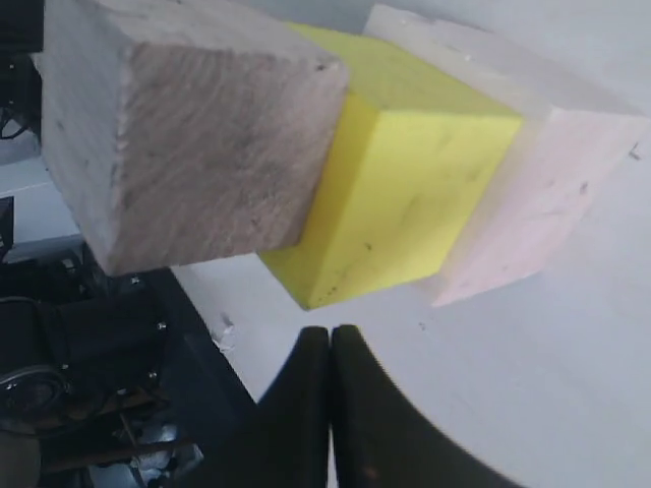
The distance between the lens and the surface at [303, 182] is 121 millimeters.
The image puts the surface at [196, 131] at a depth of 96 millimeters.
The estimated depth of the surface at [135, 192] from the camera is 96 millimeters.
